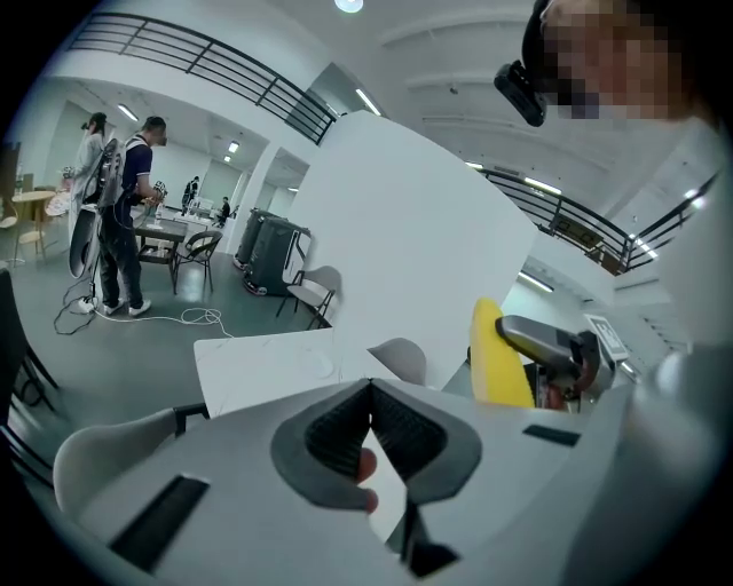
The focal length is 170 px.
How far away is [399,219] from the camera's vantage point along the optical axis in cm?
175.7

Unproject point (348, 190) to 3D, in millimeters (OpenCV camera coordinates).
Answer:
(-274, -1509, 2251)

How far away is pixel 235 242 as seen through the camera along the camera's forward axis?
2.84 metres

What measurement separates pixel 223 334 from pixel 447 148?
7684 mm

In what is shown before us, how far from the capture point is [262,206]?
650.0 centimetres

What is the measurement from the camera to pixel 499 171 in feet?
12.77

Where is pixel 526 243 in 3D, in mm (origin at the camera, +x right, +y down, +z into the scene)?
(1266, -419, 1067)

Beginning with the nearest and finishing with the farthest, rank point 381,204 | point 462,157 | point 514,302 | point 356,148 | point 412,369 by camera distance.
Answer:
point 412,369 → point 381,204 → point 356,148 → point 514,302 → point 462,157

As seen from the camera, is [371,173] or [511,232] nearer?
[511,232]

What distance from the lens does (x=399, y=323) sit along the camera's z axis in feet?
5.56

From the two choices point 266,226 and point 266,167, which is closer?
point 266,226

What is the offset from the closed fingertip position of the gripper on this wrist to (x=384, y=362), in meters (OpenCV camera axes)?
(0.096, 0.373, 0.946)

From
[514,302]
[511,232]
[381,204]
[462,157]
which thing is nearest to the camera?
[511,232]

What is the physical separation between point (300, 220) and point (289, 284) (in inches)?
51.64

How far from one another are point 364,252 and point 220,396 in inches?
73.93

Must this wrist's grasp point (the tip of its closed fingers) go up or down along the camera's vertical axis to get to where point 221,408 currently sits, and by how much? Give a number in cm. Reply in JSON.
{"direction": "down", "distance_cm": 21.8}

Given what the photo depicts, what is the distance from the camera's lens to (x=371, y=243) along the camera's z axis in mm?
1950

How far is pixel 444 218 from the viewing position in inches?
58.00

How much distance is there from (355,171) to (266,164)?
6.138ft

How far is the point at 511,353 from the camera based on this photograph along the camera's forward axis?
122 mm

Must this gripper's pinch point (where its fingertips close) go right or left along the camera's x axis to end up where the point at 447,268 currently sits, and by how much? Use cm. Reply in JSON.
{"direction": "right", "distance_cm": 69.7}

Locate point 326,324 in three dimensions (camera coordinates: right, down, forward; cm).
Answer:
(-55.1, 39.3, 227.8)

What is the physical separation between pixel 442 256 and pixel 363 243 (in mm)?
948

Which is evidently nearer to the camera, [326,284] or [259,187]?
[326,284]

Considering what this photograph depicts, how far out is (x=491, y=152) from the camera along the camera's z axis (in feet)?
12.46

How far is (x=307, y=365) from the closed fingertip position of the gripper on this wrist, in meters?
0.56

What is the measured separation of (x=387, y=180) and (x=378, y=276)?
47.58 inches
